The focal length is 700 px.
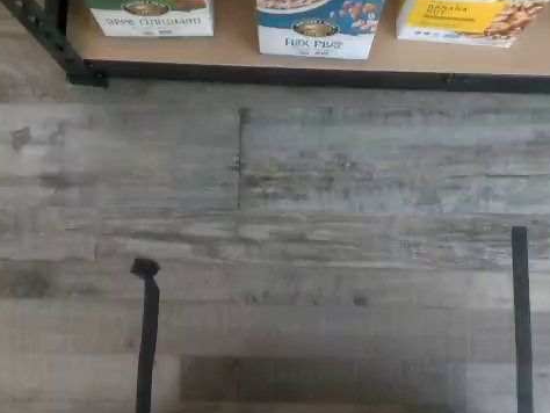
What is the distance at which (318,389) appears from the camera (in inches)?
33.40

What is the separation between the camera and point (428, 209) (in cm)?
87.4

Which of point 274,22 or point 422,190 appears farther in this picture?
point 422,190

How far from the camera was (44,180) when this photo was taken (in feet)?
2.933

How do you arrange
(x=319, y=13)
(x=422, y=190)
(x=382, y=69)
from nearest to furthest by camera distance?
(x=319, y=13), (x=382, y=69), (x=422, y=190)

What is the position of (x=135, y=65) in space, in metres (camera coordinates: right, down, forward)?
(-0.166, -0.167, 0.846)

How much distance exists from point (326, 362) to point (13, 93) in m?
0.524

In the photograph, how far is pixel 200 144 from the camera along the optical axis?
2.933 feet

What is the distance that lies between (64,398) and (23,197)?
256 mm

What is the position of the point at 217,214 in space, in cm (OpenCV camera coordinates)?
(-7.2, 0.9, 88.0)

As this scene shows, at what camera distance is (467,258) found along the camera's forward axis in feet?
2.835

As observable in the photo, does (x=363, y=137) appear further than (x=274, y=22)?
Yes

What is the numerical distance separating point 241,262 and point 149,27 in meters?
0.297

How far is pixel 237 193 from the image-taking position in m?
0.883

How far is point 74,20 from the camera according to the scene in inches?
32.97

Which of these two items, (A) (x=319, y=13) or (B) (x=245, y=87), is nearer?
(A) (x=319, y=13)

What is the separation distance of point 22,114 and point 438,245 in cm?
55.1

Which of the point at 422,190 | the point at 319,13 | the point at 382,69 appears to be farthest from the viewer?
the point at 422,190

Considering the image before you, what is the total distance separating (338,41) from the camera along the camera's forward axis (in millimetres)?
768

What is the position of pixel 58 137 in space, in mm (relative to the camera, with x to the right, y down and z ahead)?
(-275, -87, 901)

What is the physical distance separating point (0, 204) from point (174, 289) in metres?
0.246

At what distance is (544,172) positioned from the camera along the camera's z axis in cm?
87.8

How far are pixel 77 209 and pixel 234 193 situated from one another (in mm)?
200
